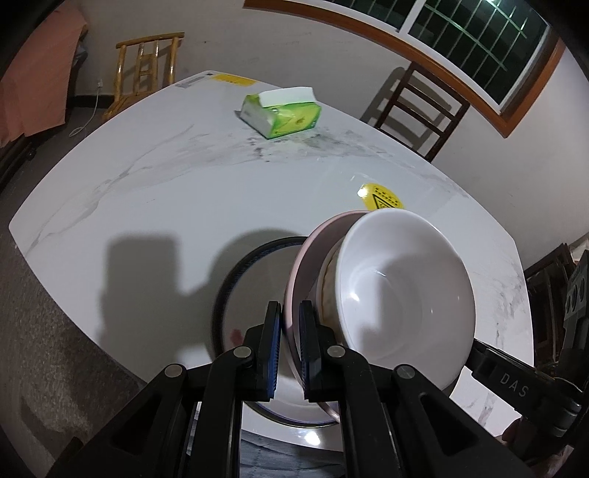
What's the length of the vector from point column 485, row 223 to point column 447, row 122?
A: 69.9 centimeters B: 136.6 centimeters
A
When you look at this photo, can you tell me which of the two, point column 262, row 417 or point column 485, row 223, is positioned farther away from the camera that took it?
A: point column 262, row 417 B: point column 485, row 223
B
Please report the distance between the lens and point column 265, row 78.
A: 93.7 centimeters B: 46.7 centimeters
A
